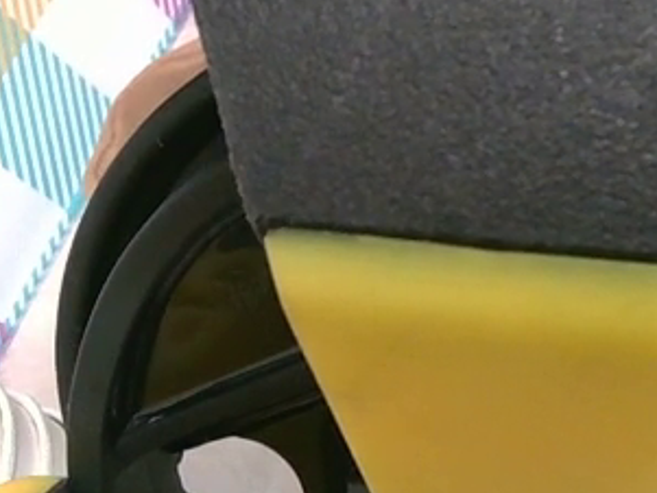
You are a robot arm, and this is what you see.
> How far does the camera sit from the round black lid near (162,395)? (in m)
The camera is 0.099 meters from the round black lid near (162,395).
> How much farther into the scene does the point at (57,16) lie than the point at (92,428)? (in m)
About 0.513 meters further away.
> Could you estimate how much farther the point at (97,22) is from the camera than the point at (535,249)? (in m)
0.583 meters.
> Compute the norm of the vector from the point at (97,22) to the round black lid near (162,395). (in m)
I'd say 0.584 meters.
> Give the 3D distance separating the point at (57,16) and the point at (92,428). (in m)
My estimate is 0.568 meters.
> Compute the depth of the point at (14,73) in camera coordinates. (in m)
It's roughly 0.587 meters from the lens.
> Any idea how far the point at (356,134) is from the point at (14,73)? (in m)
Somewhere around 0.585 meters.
